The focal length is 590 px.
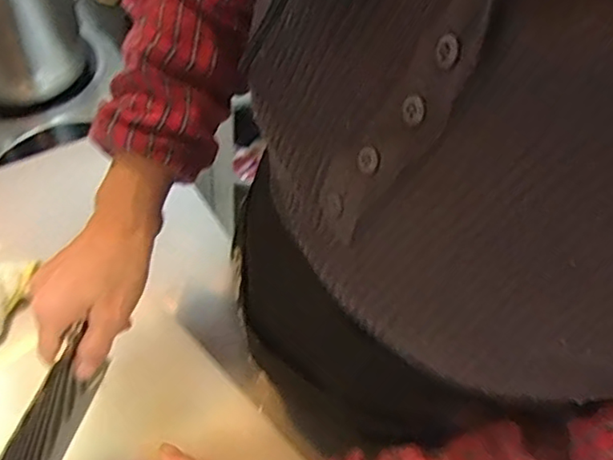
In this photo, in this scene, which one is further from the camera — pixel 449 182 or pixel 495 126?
pixel 449 182

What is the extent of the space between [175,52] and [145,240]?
13.0cm

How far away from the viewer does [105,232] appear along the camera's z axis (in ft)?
1.37

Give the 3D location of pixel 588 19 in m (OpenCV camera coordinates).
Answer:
(0.075, -0.056, 0.168)

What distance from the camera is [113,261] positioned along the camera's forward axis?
1.344 feet

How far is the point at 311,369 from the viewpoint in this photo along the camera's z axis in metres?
0.40

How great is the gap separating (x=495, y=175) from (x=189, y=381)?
374 millimetres

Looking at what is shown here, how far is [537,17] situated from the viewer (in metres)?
0.17

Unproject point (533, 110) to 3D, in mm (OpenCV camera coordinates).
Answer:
(68, -35, 187)

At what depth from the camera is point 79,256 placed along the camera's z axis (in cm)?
41.7

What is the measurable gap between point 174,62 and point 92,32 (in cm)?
96.2

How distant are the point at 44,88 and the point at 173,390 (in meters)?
0.87

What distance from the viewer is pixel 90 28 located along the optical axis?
123.4 cm

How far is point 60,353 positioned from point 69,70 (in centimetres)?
93.5

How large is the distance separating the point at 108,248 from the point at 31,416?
0.13 meters

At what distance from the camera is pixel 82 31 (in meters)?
1.21

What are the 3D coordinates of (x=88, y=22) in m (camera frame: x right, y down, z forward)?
(-0.449, -0.418, 1.228)

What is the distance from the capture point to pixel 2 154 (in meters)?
1.08

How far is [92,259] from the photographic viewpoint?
41.2cm
